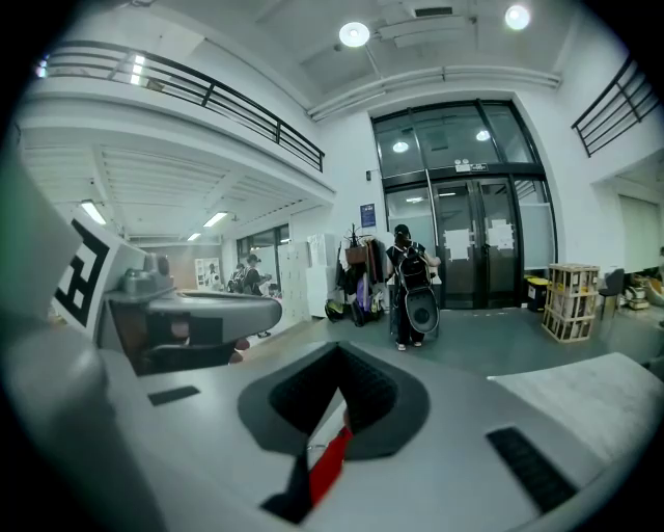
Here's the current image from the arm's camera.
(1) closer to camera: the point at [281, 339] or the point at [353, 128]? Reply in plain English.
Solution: That's the point at [281, 339].
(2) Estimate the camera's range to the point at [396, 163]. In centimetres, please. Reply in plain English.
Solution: Depth: 282 cm.
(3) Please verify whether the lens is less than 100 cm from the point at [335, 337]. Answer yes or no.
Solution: No.
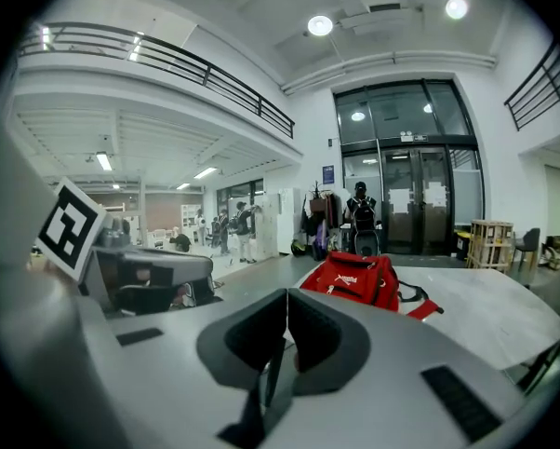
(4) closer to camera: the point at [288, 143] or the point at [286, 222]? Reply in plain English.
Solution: That's the point at [288, 143].
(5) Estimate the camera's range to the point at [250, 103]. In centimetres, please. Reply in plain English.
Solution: Depth: 228 cm.
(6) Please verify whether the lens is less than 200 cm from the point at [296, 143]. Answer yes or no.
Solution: No.
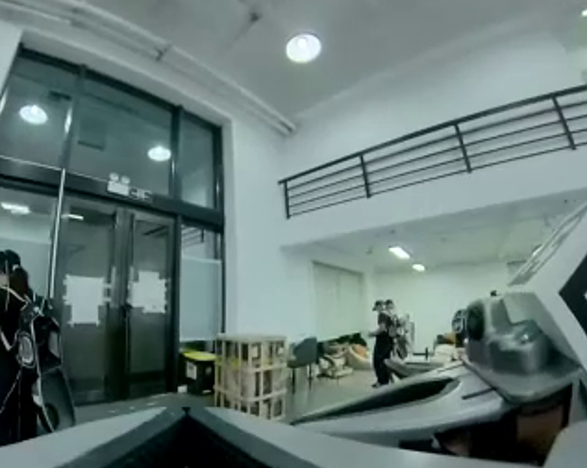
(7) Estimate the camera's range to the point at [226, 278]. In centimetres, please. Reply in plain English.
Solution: Depth: 420 cm.
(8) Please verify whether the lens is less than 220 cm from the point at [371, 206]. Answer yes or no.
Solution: No.
